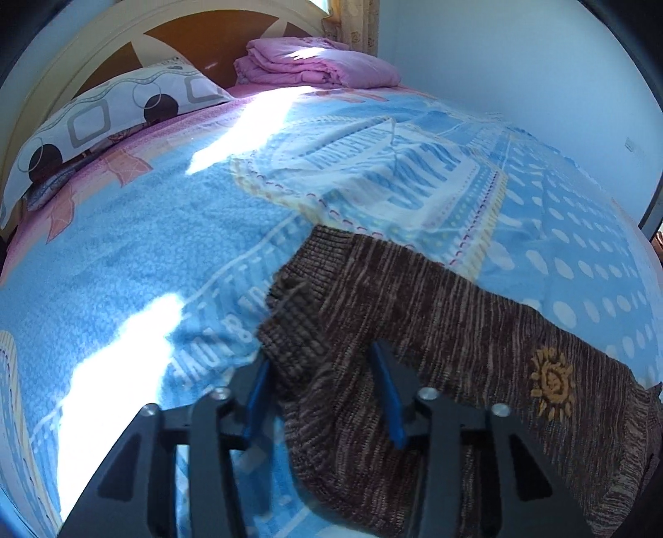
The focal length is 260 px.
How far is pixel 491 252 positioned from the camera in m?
0.17

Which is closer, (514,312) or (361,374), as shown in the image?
(361,374)

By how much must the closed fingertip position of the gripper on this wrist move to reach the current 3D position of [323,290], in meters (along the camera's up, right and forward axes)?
(0.030, 0.000, 0.004)

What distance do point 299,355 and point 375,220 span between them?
4.64 inches

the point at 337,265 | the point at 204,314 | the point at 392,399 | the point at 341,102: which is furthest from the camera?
the point at 341,102

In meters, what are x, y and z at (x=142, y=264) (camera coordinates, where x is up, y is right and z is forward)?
(0.013, -0.124, 0.141)

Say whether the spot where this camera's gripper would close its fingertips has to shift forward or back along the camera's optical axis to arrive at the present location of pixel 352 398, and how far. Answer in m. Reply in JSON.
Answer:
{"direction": "back", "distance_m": 0.029}

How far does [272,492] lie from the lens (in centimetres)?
7.4

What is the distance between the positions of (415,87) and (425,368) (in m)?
2.26

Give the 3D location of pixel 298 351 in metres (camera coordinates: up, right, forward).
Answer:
(-0.030, -0.011, 0.106)

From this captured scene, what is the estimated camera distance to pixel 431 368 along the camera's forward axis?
0.359ft

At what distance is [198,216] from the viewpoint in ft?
0.57

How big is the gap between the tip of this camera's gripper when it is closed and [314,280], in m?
0.04

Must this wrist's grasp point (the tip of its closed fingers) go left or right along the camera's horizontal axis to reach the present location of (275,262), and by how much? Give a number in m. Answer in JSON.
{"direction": "left", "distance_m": 0.028}

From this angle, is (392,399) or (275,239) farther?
(275,239)

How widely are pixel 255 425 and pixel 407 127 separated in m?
0.44

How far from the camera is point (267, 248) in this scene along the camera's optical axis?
155mm

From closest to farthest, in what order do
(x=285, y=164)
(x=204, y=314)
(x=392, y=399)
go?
(x=392, y=399)
(x=204, y=314)
(x=285, y=164)

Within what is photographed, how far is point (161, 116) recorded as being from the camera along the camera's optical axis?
14.69 inches

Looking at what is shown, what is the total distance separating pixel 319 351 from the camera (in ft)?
0.35

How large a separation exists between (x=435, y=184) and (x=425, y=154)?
7.1 centimetres

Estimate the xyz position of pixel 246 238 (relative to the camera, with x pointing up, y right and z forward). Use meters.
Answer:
(0.029, -0.051, 0.160)

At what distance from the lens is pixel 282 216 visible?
0.18 meters

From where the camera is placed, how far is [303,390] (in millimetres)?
99

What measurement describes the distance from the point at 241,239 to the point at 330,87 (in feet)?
2.32

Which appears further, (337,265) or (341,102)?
(341,102)

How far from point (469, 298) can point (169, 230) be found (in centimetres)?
21.2
